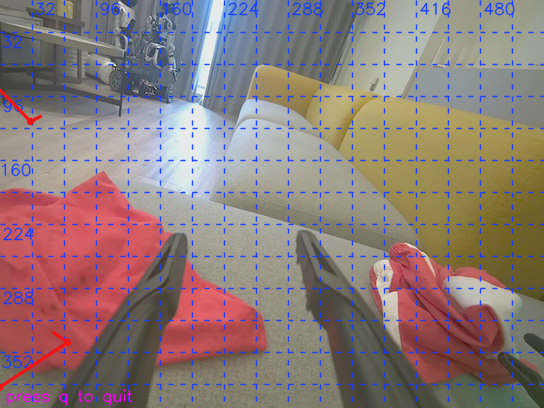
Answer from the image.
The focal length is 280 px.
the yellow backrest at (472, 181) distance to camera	739 mm
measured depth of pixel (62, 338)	165 mm
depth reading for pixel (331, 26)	3375 mm
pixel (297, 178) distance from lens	785 mm
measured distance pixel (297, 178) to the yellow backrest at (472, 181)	430 mm
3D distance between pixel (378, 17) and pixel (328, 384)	3151 mm
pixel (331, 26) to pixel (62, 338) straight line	3960 mm
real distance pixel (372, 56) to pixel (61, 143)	2461 mm
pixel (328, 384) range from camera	235 mm
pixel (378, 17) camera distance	2631 mm
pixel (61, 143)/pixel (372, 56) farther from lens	pixel (372, 56)
